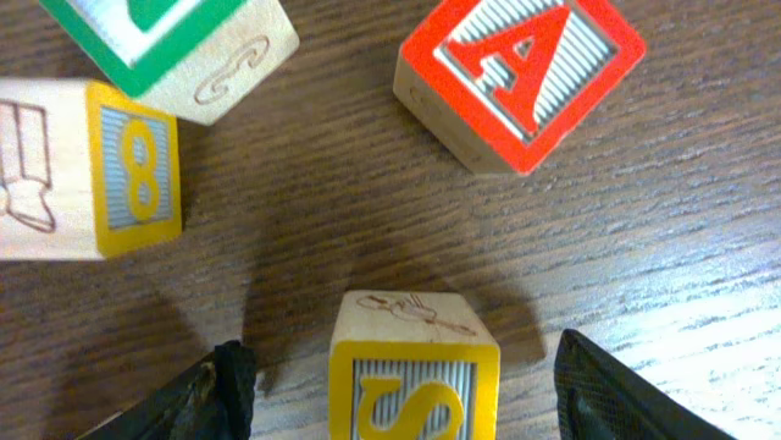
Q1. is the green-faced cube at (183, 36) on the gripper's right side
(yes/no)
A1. no

